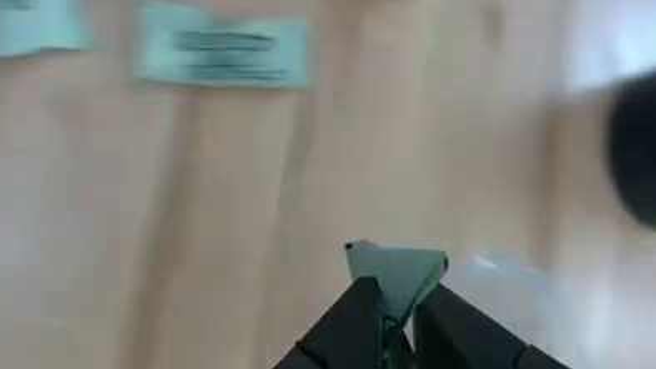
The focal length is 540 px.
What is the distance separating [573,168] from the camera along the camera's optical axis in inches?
10.23

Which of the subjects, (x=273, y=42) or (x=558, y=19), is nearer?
(x=273, y=42)

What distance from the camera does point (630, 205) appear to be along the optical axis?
266 millimetres

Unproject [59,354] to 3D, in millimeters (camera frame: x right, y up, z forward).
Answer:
(-83, -53, 169)

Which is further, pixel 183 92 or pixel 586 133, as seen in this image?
pixel 586 133

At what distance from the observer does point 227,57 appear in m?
0.20

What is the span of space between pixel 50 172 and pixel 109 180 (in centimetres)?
1.7

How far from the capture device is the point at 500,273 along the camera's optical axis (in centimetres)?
23.6

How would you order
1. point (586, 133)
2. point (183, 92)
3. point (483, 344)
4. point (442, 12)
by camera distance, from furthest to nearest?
point (586, 133)
point (442, 12)
point (183, 92)
point (483, 344)

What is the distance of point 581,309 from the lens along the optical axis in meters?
0.25

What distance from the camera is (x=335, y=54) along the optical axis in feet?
0.72

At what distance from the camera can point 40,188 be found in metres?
0.17

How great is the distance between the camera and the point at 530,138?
0.826 ft

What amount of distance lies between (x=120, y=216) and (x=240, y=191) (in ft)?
0.13

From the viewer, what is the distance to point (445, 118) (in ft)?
0.77

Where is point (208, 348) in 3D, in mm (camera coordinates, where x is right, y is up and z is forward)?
(-41, -57, 186)

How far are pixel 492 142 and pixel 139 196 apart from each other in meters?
0.15

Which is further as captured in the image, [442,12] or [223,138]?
[442,12]

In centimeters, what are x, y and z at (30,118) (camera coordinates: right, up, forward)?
(-9.3, 2.0, 17.5)

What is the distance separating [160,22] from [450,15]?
12.4cm

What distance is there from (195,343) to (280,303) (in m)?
0.03

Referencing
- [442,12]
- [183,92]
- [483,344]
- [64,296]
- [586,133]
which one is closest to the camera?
[483,344]

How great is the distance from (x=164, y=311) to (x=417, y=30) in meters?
0.15
